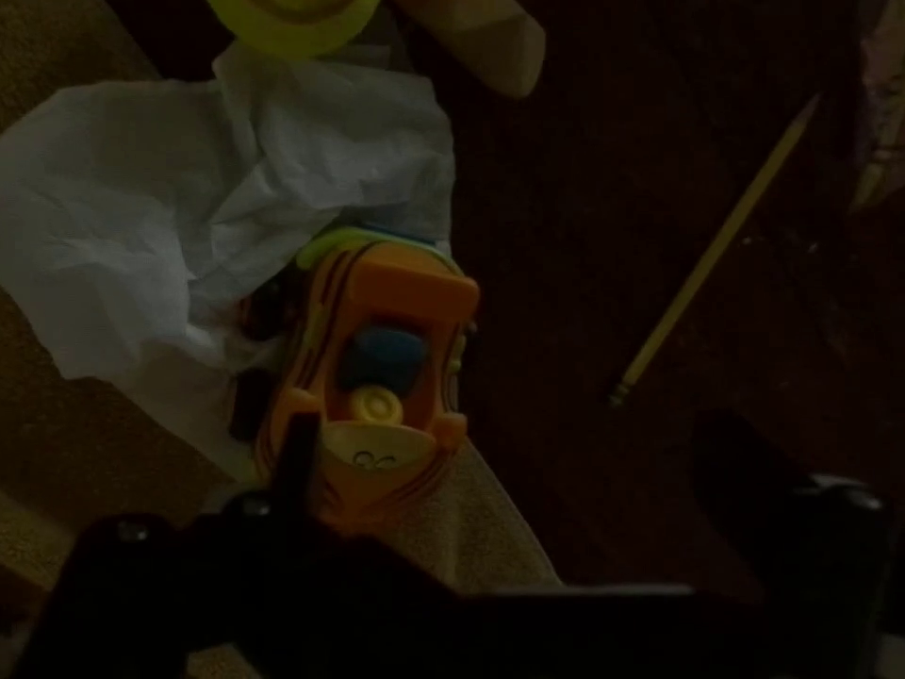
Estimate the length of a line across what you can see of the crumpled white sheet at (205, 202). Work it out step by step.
Real size ~ 14.7 cm
Opposite edges: (63, 375), (323, 60)
Size in the image = sqrt((323 - 63)**2 + (375 - 60)**2) = 408 px
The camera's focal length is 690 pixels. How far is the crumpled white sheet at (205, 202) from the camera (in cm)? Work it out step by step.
Depth = focal length * real size / size in the image = 690 * 14.7 / 408 = 24.9 cm
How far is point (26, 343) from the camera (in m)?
0.26
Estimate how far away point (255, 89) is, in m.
0.25
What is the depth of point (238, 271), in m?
0.25
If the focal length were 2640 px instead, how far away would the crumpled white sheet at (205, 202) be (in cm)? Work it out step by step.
Depth = focal length * real size / size in the image = 2640 * 14.7 / 408 = 95.1 cm
